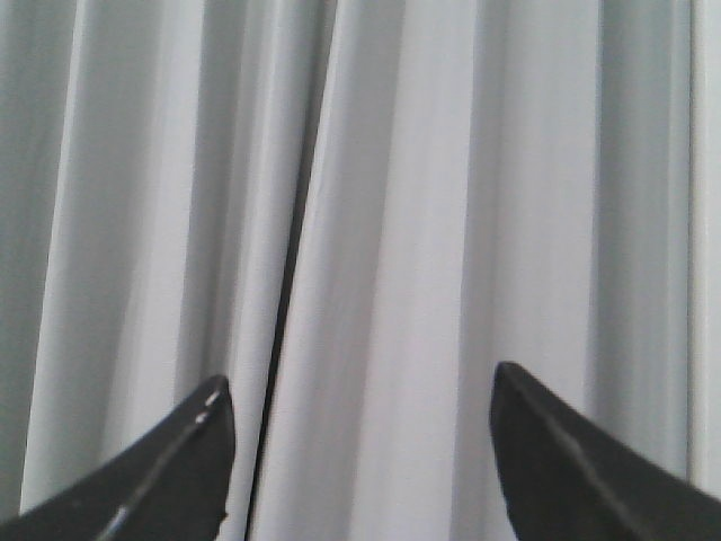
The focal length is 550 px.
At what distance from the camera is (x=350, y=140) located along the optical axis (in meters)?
0.658

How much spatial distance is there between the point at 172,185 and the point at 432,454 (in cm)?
43.3

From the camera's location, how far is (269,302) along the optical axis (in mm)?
644

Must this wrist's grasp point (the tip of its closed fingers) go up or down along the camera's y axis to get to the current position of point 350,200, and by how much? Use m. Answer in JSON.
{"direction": "up", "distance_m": 0.100}

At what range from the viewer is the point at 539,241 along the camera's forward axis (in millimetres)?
693

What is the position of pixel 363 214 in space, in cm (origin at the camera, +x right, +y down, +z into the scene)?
(0.8, -5.2, 67.1)

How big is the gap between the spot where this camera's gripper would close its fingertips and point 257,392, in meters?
0.545

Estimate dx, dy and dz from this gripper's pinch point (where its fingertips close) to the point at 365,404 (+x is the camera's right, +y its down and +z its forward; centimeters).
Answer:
(0.7, 14.7, 56.0)

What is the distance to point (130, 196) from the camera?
0.661 meters

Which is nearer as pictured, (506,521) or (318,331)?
(318,331)

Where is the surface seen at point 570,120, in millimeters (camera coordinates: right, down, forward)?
(262, -168, 685)

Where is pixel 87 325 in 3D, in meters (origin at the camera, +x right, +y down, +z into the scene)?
(-0.309, 0.078, 0.640)

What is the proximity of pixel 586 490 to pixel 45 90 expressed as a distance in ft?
2.383

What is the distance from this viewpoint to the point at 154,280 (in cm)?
63.6

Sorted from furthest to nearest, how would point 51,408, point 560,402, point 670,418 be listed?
1. point 670,418
2. point 51,408
3. point 560,402

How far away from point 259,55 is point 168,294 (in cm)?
30.3

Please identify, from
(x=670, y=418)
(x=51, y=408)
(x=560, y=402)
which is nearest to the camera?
(x=560, y=402)

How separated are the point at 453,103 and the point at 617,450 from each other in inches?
24.67

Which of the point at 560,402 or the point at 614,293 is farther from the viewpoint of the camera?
the point at 614,293

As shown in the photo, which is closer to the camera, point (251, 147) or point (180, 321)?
point (180, 321)

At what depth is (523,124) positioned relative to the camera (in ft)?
2.309

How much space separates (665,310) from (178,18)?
66.9 centimetres

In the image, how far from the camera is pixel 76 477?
636mm

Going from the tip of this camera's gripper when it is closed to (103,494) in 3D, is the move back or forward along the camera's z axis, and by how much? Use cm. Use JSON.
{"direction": "back", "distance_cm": 4.4}

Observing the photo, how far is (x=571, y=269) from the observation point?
0.678 meters

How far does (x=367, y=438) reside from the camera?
67.5 centimetres

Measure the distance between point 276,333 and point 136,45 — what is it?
14.63 inches
